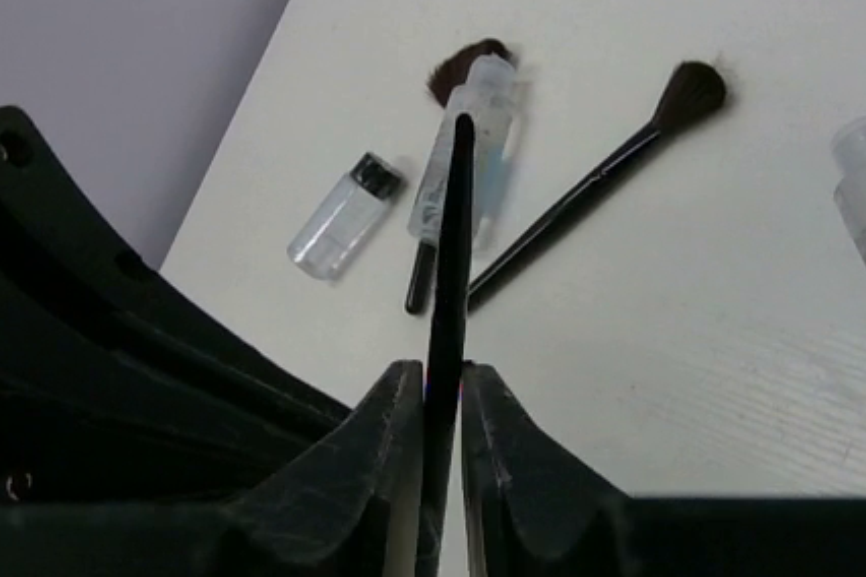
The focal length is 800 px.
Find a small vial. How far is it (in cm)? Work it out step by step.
Position in the image: (348, 218)
Edges: (307, 271), (387, 163)
Size in pixels = √((387 − 307)² + (271 − 163)²) = 134 px
Physical size ≈ 9.1 cm
Distance from the camera = focal length × physical size / size in pixels = 800 × 9.1 / 134 = 54.3 cm
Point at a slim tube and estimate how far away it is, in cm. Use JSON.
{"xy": [495, 129], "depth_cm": 47.6}
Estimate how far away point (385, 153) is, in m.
0.572
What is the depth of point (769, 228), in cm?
35.9
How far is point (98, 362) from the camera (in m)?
0.146
